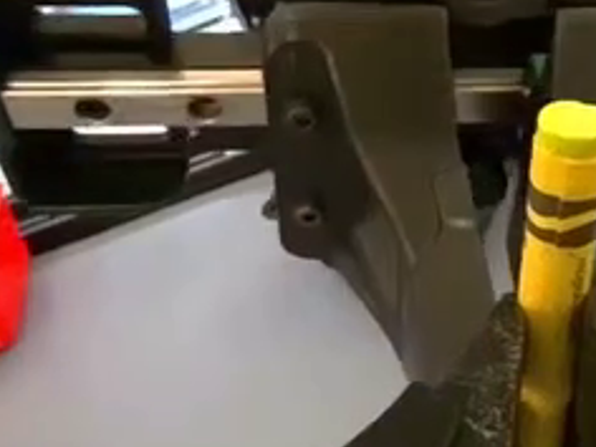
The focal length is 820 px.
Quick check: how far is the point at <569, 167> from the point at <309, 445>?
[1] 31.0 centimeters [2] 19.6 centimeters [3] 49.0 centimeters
[1] 31.0 centimeters

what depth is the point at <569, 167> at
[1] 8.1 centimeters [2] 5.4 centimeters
[1] 8.1 centimeters

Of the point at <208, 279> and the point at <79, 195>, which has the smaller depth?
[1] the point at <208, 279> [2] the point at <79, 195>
[2] the point at <79, 195>

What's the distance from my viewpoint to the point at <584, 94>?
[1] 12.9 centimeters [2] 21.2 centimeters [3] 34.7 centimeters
[1] 12.9 centimeters

